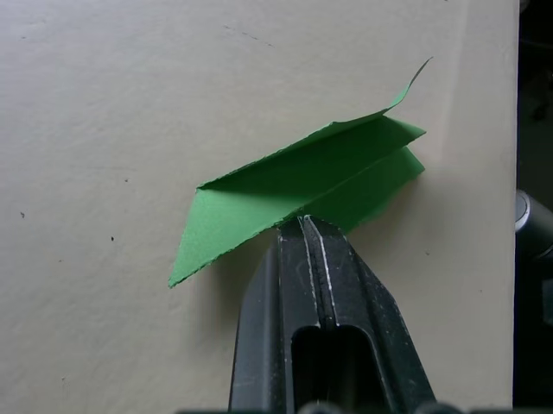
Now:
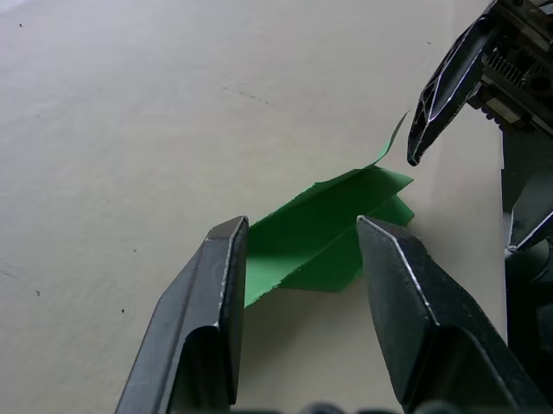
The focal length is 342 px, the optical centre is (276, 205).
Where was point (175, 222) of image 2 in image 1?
[171, 155]
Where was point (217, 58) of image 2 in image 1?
out of view
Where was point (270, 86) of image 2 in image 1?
[276, 28]
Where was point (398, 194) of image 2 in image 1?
[409, 146]
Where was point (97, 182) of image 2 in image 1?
[87, 109]
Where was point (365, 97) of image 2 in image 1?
[376, 46]
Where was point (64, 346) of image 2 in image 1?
[48, 270]
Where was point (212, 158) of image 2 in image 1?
[213, 94]
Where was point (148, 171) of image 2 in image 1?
[143, 102]
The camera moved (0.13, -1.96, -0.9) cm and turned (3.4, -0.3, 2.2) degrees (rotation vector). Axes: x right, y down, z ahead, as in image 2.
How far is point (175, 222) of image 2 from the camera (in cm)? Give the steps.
Match in image 1: (171, 155)
Lens distortion: small
Without the rotation = (171, 155) rotated by (-3.4, 0.3, -2.2) degrees = (172, 180)
Shift in y = 180 - 222 = -42 px
Pixels from centre = 180 - 205 = -25 px
Depth = (focal length * move down - pixels from centre * move ahead) / shift = (342 * (-1.96) - (-25) * (-0.9)) / (-42) = (-670.32 - 22.5) / (-42) = -692.82 / (-42) = 16.5 cm
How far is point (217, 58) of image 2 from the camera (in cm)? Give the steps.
Match in image 1: out of view, so can't triangulate
Estimated depth ~ 23.5 cm
